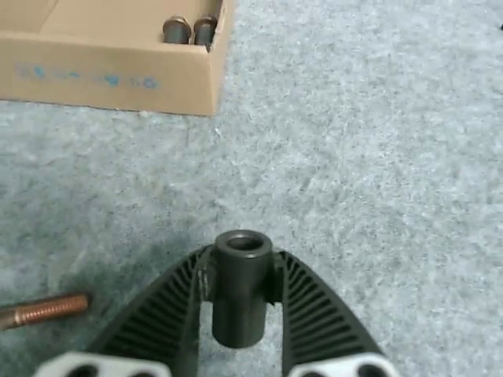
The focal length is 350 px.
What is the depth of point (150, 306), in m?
0.091
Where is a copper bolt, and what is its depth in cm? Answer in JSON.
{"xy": [51, 308], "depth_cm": 16.3}
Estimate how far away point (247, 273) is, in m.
0.113
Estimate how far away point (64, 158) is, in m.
0.214
